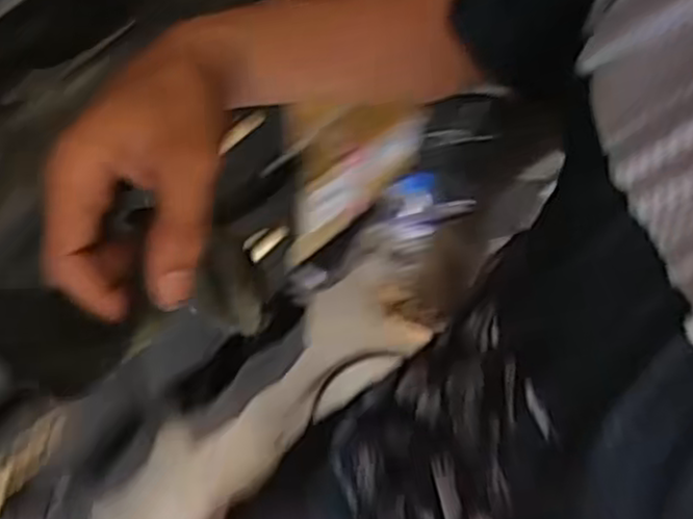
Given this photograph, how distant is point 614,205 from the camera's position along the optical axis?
266mm

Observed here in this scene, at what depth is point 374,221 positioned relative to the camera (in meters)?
1.520

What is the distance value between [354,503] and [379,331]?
2.932 ft

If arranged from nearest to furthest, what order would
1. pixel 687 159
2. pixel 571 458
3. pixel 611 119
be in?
pixel 687 159, pixel 611 119, pixel 571 458

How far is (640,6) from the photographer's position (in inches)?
10.39

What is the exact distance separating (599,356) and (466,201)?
135.5 centimetres

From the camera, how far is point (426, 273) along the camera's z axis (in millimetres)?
1580

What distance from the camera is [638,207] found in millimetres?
258

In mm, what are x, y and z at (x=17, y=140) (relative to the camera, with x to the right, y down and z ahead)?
(-329, -116, 708)

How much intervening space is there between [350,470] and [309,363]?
844mm

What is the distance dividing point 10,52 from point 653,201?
2.457ft

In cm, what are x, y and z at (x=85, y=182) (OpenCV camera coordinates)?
(-11.0, -3.2, 30.6)

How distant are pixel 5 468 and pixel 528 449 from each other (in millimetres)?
710

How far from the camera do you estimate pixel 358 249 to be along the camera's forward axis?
60.94 inches

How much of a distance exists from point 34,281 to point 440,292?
994 millimetres

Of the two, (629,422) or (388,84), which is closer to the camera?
(629,422)

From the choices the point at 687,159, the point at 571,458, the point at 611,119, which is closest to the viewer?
the point at 687,159

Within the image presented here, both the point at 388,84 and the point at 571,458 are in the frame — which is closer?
the point at 571,458

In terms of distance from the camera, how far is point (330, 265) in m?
1.523

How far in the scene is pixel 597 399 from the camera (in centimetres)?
29.0

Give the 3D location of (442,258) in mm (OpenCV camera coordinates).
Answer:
(178, -11, 1595)

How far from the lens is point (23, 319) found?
1.452 feet
